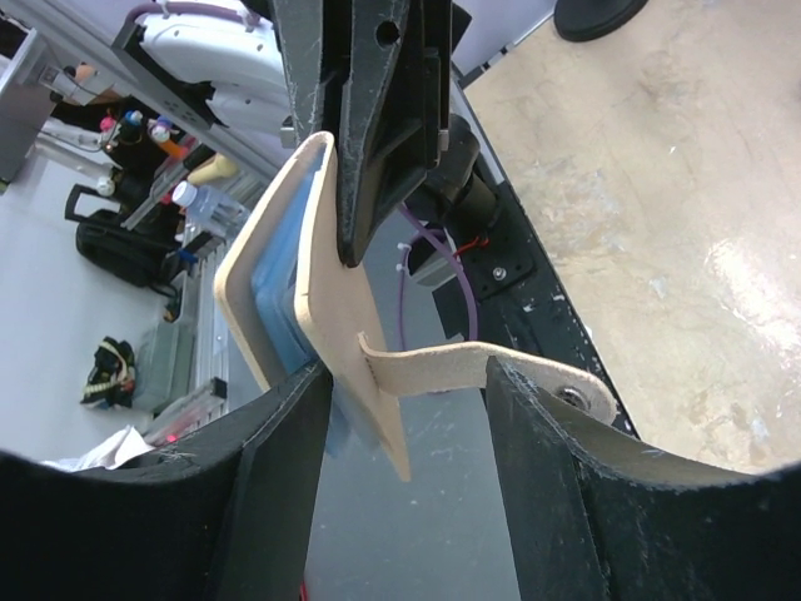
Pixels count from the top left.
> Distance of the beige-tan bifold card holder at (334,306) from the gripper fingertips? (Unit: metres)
0.028m.
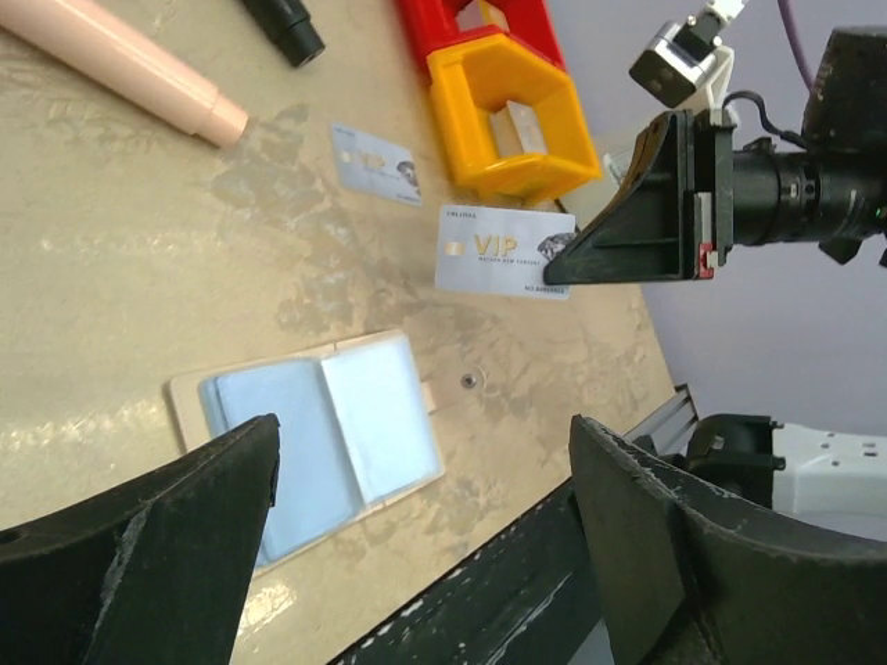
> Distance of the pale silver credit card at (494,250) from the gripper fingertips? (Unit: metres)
0.211m.
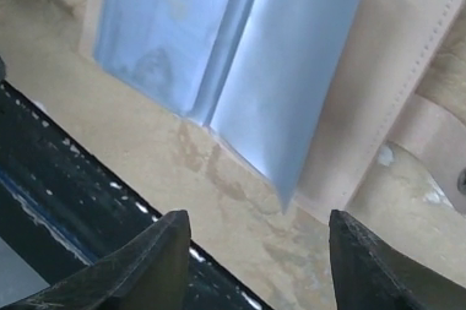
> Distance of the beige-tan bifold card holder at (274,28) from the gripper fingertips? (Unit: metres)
0.079m.
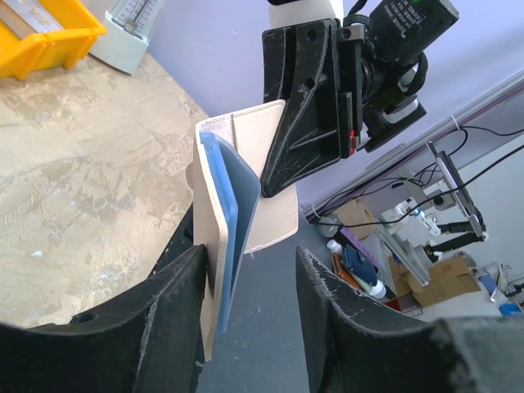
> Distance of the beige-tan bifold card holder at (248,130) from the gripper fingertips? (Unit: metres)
0.080m.
